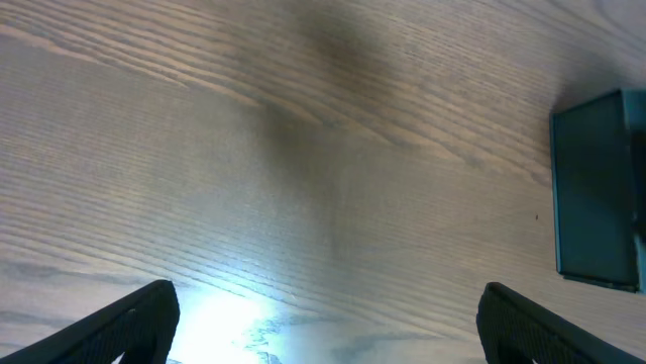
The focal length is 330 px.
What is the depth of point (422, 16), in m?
0.368
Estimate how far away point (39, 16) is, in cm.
30.9
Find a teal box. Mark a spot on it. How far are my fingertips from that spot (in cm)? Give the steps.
Where the fingertips would meet: pixel (322, 299), depth: about 9.5 cm
Teal box: pixel (598, 130), depth: about 31.2 cm
Forward = object depth - fingertip depth = 31.2 - 9.5 = 21.7 cm
Right of the fingertips: about 26.4 cm
Down from the fingertips: about -8.4 cm
Straight-line distance = sqrt(forward^2 + right^2 + down^2) = sqrt(21.7^2 + 26.4^2 + (-8.4)^2) = 35.2 cm
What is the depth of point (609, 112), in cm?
30.1
